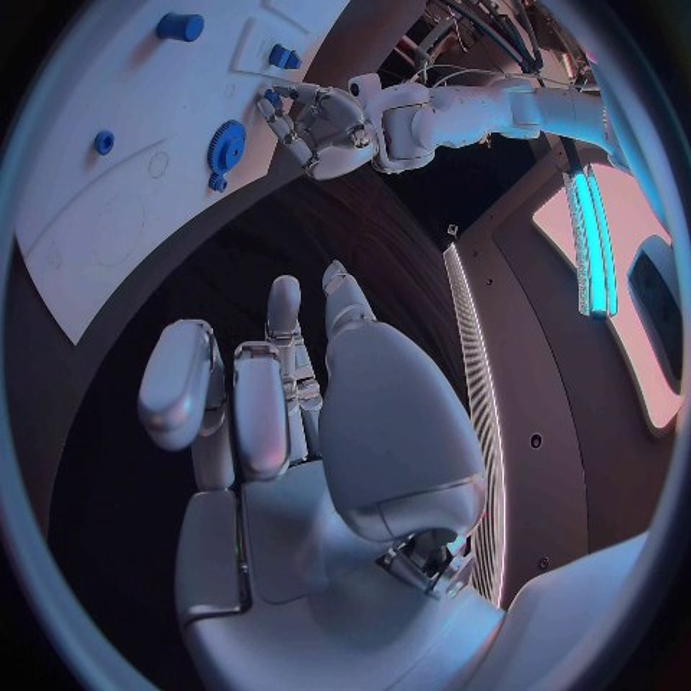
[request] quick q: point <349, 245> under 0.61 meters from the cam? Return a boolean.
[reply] false
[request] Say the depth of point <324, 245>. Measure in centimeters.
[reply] 104.7 centimeters
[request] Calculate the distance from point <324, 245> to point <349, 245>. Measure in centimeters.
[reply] 21.1 centimeters
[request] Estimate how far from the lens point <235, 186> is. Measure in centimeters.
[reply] 25.0 centimeters
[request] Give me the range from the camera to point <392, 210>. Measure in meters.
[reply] 1.914 meters
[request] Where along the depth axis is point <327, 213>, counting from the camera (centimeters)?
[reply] 117.9 centimeters
